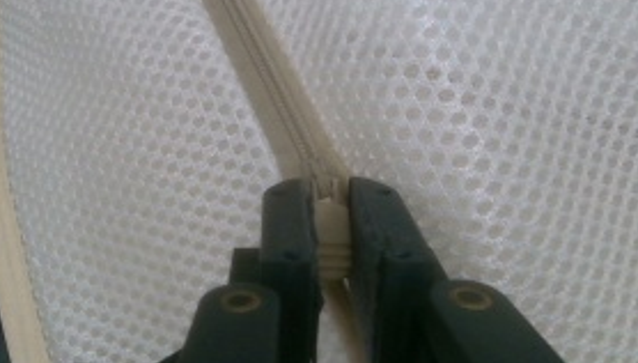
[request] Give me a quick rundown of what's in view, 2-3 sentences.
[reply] A white mesh fabric with a honeycomb-like pattern fills most of the view, with a beige zipper running across it. Two dark gripper fingers come in from the bottom, around a beige piece on the zipper line. There's also a beige strip along the left edge.
[request] Let me know the depth of pixel (595,350). Roughly is fine.
[reply] approx. 11 cm
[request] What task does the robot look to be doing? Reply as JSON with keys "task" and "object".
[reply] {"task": "opening or closing a zipper", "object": "beige zipper on white mesh fabric"}
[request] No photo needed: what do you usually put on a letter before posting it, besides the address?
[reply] A postage stamp
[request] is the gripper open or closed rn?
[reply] Mostly closed, around a beige piece
